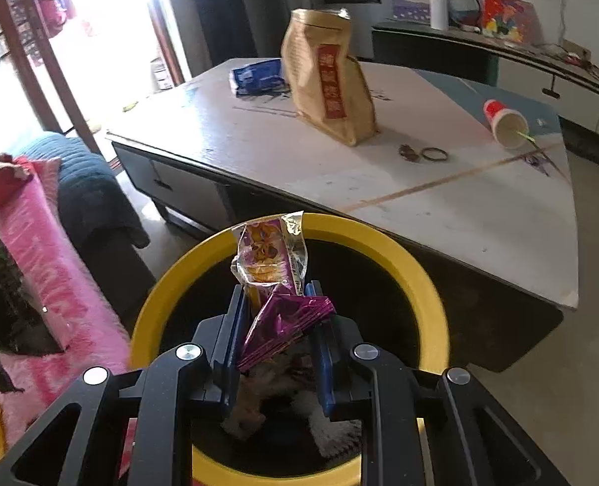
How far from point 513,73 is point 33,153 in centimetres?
213.5

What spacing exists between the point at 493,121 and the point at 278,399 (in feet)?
2.01

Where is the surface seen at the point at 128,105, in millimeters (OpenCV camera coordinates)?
(-1585, -1271, 2328)

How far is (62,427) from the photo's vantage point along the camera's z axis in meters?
0.04

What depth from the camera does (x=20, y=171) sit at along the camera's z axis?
15.43 inches

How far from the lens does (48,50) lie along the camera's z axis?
94.6 cm

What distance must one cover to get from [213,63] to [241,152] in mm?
1347

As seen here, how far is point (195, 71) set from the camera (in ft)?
4.91

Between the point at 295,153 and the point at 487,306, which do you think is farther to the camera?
the point at 295,153

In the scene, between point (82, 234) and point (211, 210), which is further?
point (211, 210)

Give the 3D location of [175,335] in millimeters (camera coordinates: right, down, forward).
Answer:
(-121, 94, 277)

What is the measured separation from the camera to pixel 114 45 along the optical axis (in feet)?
5.74

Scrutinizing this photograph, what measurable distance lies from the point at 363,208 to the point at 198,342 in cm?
38.0

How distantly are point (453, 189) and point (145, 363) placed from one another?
470 millimetres

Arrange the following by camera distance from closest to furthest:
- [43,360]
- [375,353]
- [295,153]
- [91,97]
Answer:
[375,353] → [43,360] → [295,153] → [91,97]

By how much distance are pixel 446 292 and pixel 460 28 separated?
170.4 cm

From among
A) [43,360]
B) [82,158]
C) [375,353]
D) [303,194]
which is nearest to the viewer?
[375,353]

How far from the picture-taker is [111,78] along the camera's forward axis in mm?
1954

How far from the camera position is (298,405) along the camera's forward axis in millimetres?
363

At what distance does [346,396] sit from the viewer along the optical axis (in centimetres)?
7.1

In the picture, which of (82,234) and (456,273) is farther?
(82,234)

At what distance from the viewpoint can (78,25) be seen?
4.424ft

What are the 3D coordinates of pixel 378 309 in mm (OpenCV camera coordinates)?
(84, 71, 315)
